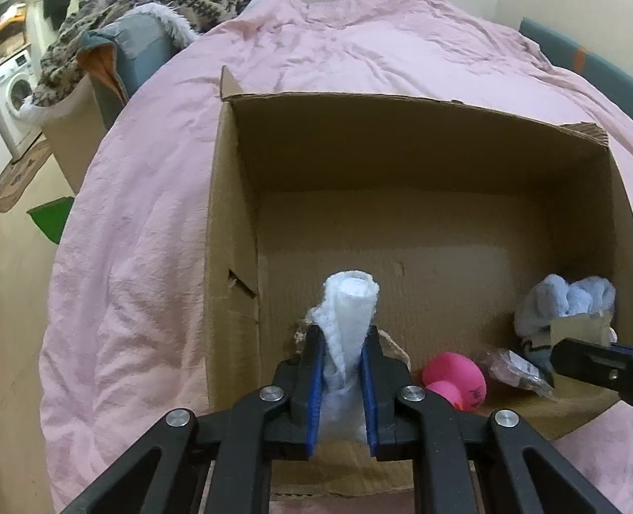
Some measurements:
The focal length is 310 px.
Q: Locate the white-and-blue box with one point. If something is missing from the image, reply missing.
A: missing
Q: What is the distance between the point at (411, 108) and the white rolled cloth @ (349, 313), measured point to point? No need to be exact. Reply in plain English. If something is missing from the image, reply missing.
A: Roughly 12cm in a straight line.
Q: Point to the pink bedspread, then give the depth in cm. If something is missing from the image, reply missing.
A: (396, 49), 76cm
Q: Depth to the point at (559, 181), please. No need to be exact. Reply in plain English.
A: It's about 21cm away.
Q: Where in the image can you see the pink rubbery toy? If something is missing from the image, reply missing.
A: (456, 385)
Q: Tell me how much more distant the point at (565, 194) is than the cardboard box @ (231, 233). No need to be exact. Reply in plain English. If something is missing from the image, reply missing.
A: Close to 6cm.
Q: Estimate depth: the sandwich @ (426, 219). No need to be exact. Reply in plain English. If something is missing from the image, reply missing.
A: missing
